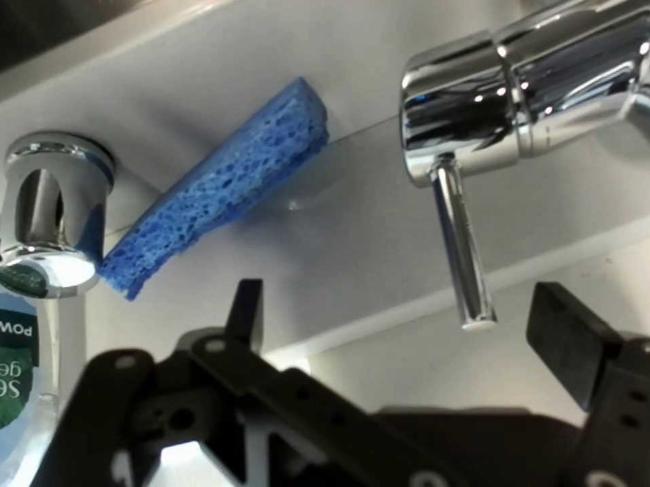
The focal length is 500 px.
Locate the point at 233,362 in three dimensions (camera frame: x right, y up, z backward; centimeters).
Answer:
(-2.0, -2.6, -10.7)

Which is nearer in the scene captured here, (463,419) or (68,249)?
(463,419)

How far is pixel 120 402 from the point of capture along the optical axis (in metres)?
0.092

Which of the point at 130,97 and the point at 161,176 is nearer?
the point at 130,97

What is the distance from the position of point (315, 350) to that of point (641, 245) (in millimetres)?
154

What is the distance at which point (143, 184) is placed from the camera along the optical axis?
255mm

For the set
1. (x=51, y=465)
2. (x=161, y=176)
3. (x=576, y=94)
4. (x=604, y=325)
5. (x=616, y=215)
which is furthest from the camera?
(x=161, y=176)

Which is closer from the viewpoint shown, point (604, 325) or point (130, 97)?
point (604, 325)

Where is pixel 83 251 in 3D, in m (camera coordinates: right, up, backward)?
(-0.098, -0.003, -0.198)

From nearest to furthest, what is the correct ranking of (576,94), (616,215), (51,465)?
1. (51,465)
2. (576,94)
3. (616,215)

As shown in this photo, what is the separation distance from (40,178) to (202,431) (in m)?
0.149

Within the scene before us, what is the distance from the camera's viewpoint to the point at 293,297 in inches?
9.25

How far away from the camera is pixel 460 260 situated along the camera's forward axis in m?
0.157

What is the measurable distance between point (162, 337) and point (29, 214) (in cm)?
8.5

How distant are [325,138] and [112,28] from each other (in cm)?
10.0

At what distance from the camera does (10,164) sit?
0.706ft

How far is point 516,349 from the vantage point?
0.223 metres

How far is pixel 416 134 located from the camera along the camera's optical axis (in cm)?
17.2

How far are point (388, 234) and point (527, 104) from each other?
0.089 m

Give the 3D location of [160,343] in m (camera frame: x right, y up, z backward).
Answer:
(-0.081, -0.050, -0.241)

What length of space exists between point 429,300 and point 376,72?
0.357ft

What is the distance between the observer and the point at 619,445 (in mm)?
79

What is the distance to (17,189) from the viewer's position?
0.205 m
